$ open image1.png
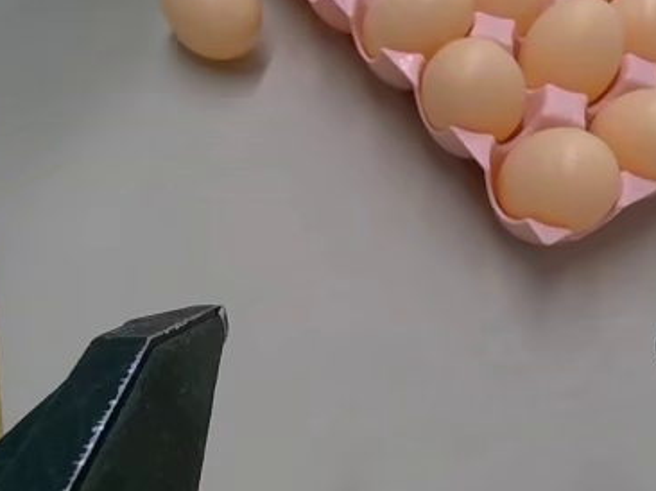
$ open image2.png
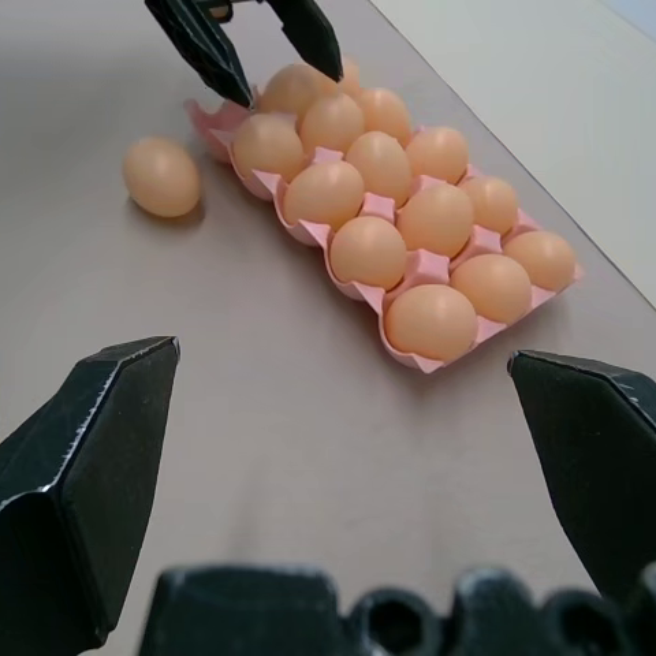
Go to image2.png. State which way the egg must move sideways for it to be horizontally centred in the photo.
right
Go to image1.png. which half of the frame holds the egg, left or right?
right
